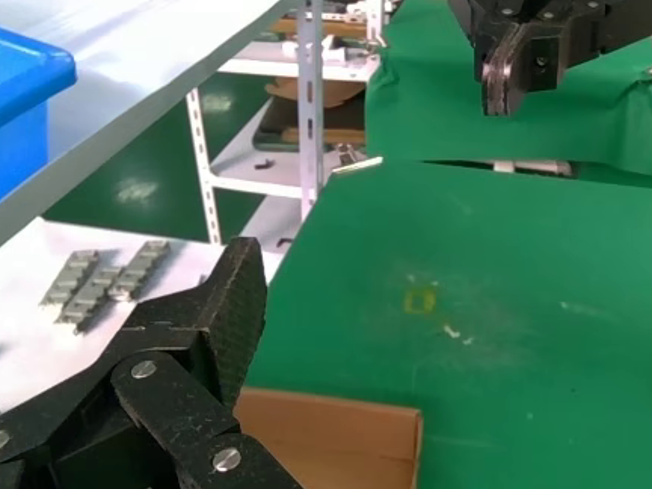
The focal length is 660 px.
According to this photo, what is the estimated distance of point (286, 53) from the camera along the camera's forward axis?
162.8 cm

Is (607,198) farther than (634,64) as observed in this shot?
No

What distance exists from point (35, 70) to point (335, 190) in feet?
1.81

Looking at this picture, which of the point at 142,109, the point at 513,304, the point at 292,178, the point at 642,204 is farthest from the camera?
the point at 292,178

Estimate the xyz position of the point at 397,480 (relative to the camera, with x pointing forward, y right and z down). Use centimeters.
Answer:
(52.5, 5.8, 18.7)

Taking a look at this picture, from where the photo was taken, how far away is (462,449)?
21.53 inches

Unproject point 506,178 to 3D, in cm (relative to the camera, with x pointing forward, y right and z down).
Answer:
(89.4, 25.4, -9.2)

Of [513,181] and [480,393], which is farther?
[513,181]

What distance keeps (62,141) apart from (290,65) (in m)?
1.23

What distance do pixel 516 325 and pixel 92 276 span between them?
1.886 feet

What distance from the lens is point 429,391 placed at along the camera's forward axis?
59.8 cm

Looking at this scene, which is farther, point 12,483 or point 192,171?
point 192,171

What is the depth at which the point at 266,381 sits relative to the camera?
0.62 meters

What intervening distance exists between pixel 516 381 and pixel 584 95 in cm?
88.9

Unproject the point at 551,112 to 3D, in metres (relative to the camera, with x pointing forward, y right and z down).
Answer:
(1.328, 0.478, -0.280)

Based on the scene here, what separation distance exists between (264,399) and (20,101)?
30.0 centimetres

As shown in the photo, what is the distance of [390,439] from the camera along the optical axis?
532 millimetres

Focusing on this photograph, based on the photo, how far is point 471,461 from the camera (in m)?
0.54

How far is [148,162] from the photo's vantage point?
250.2 cm

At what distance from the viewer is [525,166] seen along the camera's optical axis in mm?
1412

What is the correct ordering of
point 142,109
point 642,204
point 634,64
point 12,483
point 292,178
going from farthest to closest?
point 292,178 → point 634,64 → point 642,204 → point 142,109 → point 12,483

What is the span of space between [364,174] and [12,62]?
0.58m

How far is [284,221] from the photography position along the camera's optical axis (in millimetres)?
1971
